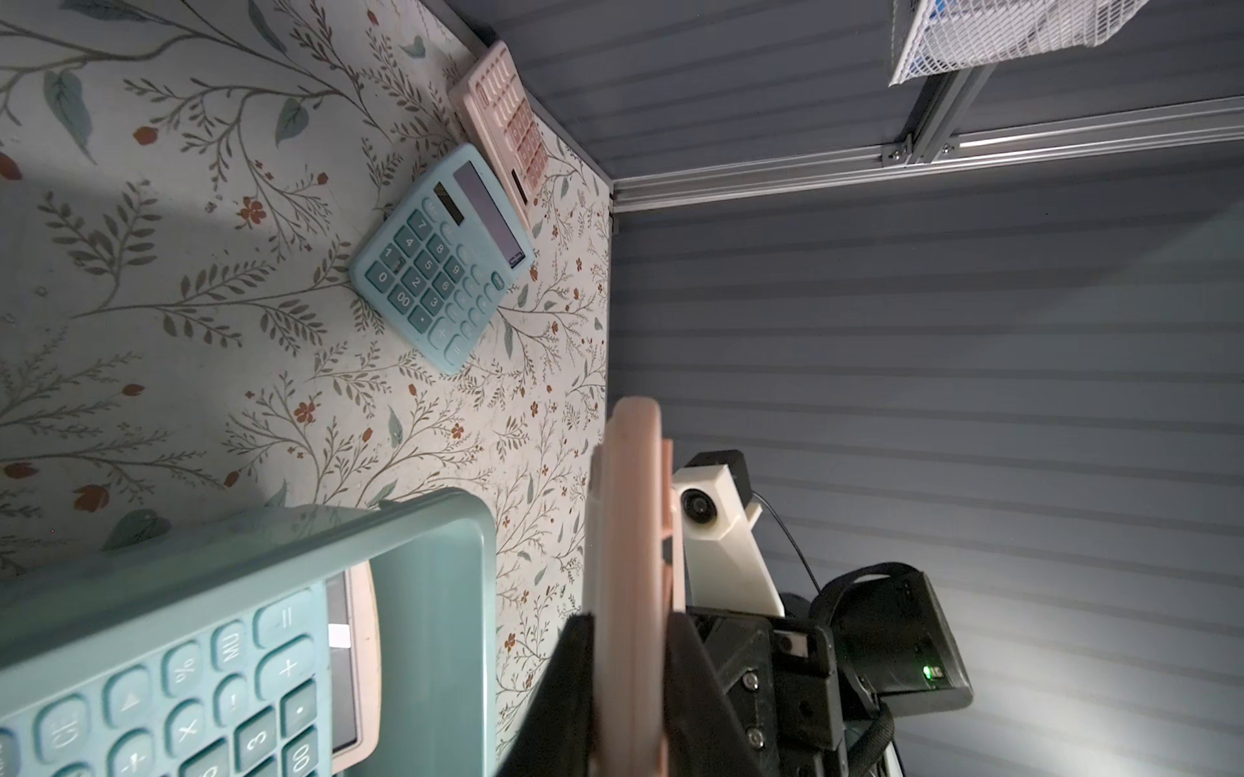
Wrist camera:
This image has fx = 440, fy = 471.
<question>Where is the pink calculator seen at (x=490, y=98) vertically in the frame compared to the blue calculator seen at (x=434, y=270), up or down?
(A) down (B) up</question>
<answer>B</answer>
<question>Would a 30 centimeters gap between the fingers be wide enough for the blue calculator seen at (x=434, y=270)?
(A) Yes (B) No</question>
<answer>A</answer>
<question>Horizontal centring check: should the blue calculator seen at (x=434, y=270) move left or right, with the camera held still?
(A) left (B) right</question>
<answer>B</answer>
